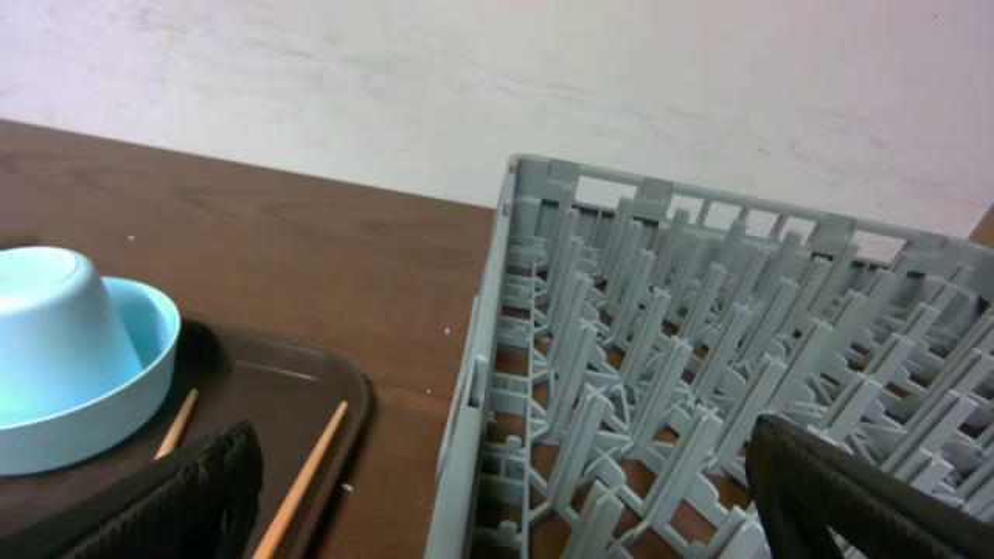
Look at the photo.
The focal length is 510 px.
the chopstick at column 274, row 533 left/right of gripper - left
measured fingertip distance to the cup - 0.243m
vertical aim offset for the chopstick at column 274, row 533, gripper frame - down by 0.134m
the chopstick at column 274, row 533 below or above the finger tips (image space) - below
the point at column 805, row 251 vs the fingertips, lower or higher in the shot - higher
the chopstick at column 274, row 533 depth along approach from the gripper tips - 0.090m
